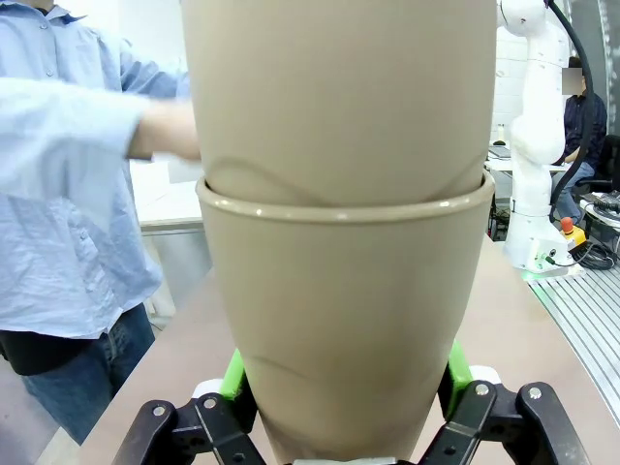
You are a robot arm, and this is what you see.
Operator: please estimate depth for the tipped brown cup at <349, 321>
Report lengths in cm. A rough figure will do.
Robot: 7 centimeters.
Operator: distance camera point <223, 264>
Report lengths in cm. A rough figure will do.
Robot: 8 centimeters.
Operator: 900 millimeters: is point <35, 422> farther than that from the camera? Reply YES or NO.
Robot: YES.
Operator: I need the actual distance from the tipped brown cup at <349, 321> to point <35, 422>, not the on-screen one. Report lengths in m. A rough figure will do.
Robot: 2.14 meters.
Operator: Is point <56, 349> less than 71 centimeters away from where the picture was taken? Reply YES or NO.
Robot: YES.
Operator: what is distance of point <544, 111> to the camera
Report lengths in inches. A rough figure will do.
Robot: 26 inches.
